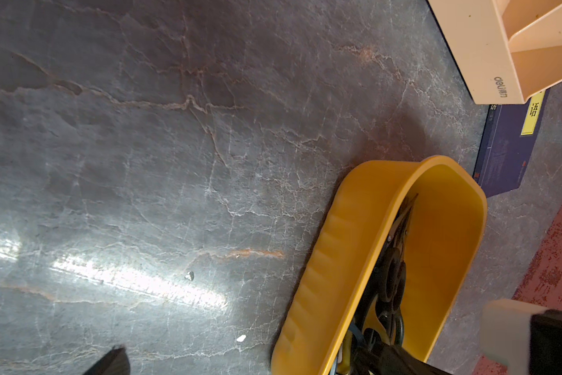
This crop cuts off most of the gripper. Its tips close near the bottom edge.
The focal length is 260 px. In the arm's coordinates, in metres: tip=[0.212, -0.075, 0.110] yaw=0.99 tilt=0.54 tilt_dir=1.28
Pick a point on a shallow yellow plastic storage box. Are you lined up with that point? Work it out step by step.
Shallow yellow plastic storage box: at (449, 218)
Where the gripper would land: (181, 248)
Offset right in the image ≈ 0.263 m
Offset up in the image ≈ -0.015 m (measured in the arm's xy plane; from this camera angle, the point appears above the landing spot)
Image right, in the arm's axes = (cos(yaw), sin(yaw)) = (cos(0.99), sin(0.99)) = (0.549, 0.836)
Image up, in the arm's axes = (-sin(yaw), cos(yaw)) = (-0.836, 0.549)
Move = offset right * image right + offset up * image up = 0.263 * (0.549, 0.836) + (-0.015) * (-0.836, 0.549) = (0.157, 0.212) m
New position = tip + move = (0.212, -0.075) + (0.157, 0.212) = (0.369, 0.137) m
Length of the move = sqrt(0.157^2 + 0.212^2) = 0.264 m
Lined up (within 0.02 m)? 0.264 >= 0.02, so no
